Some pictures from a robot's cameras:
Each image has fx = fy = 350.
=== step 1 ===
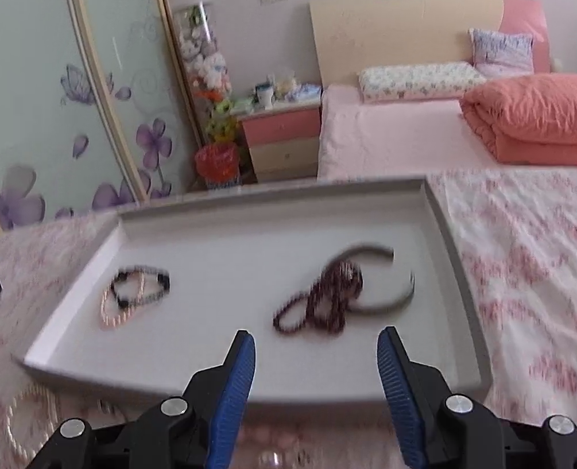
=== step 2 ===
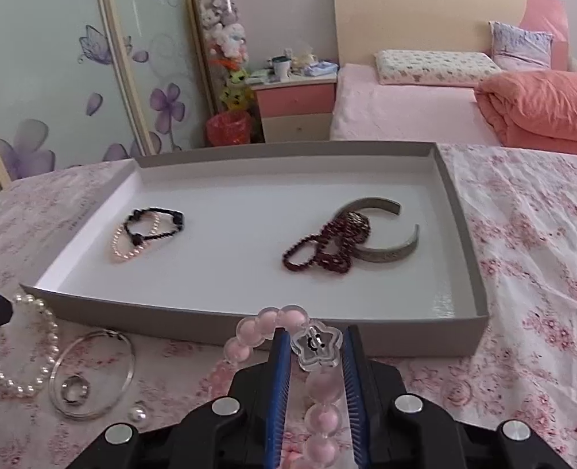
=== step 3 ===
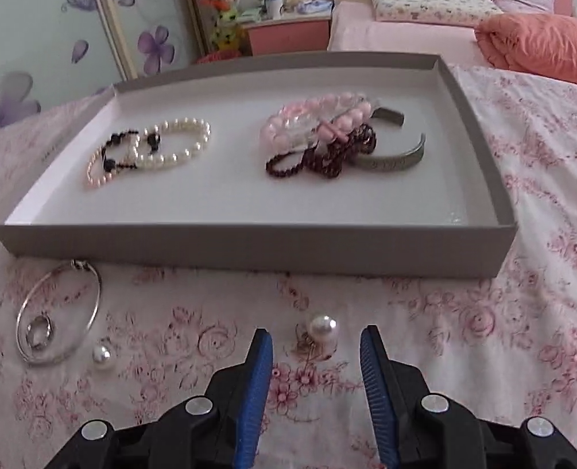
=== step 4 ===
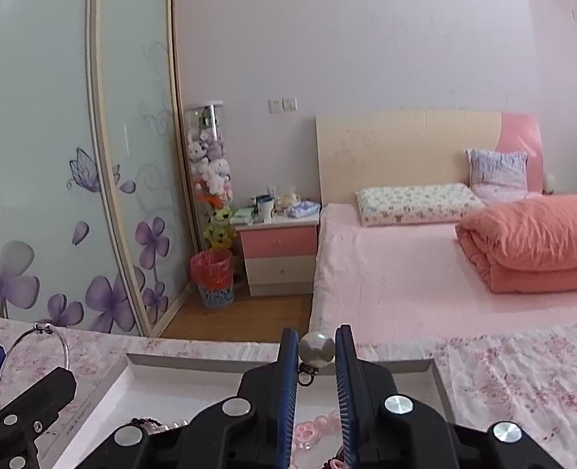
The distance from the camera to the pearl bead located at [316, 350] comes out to 0.12 m.
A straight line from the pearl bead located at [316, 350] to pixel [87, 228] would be 1.50 m long.
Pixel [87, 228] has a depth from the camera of 1.34 m.
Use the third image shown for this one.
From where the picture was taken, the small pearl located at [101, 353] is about 0.14 m away.
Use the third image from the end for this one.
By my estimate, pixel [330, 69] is 1.84 m from the camera.
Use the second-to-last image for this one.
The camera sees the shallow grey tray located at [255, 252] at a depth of 0.15 m.
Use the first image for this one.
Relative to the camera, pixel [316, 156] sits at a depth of 1.95 m.
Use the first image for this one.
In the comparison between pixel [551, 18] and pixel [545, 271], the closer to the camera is pixel [545, 271].
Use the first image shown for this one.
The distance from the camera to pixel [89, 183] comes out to 1.32 m.
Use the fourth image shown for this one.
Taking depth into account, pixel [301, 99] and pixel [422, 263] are 1.32 m apart.
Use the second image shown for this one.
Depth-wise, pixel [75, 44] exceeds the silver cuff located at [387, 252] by 0.84 m.
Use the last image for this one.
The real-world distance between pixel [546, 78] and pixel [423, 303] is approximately 2.00 m.
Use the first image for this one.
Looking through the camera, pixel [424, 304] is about 0.22 m away.
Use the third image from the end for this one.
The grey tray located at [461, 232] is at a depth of 0.21 m.
